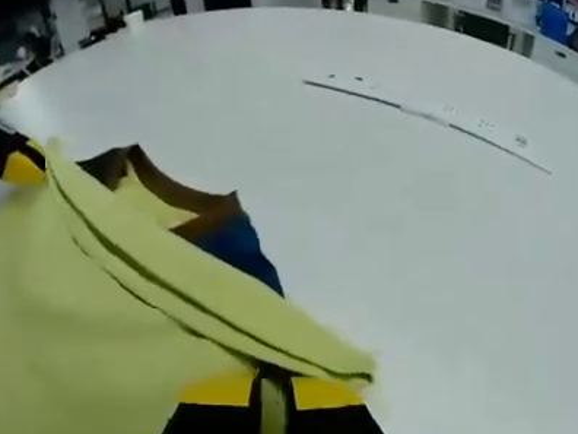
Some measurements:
> Depth check: is the dark template seen at [228, 238] in front of point [348, 29] from the camera's point of view?
Yep.
> Verify: point [275, 135] has smaller depth from the camera than point [110, 10].
Yep.
> Need the camera-distance difference: point [40, 316] minus point [491, 389]. Measure in cm. Round it.
Approx. 4 cm.
> Does point [256, 341] sit beyond the 6 cm mark from the camera?
Yep.
> Compute the depth of point [159, 310] in camera coordinates. Measure in cm. Round it.
Approx. 14 cm.
